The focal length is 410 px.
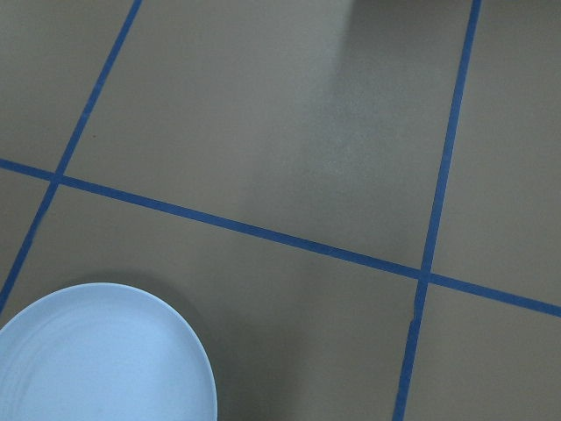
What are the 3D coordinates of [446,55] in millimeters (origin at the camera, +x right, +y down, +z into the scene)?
(194, -180, 475)

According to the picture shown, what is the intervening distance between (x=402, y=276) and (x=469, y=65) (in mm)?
262

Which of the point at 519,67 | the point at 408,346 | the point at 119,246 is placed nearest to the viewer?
the point at 408,346

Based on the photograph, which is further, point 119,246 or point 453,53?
point 453,53

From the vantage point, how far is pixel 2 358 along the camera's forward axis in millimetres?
377

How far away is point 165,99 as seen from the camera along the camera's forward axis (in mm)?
467

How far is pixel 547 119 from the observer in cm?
45.1

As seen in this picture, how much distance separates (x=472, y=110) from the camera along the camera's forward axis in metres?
0.456

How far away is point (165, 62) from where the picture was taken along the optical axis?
48.0 cm

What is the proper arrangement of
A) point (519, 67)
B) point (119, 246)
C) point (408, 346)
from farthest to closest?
point (519, 67) → point (119, 246) → point (408, 346)

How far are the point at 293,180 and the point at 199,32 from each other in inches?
8.70

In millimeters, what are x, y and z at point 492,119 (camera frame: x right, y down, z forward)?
(235, -100, 452)

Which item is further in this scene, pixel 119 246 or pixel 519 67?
pixel 519 67

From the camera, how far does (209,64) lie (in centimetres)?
47.8

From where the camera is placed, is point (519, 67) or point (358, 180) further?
point (519, 67)

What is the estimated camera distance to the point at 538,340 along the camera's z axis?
390 mm

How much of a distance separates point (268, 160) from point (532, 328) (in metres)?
0.313

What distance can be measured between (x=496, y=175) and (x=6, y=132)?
54.7 cm

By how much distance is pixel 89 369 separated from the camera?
0.389m

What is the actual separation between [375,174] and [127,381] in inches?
12.74

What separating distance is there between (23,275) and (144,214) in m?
0.137

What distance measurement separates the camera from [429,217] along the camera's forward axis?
0.424 metres

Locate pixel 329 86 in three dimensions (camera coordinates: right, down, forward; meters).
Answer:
(0.055, -0.142, 0.467)
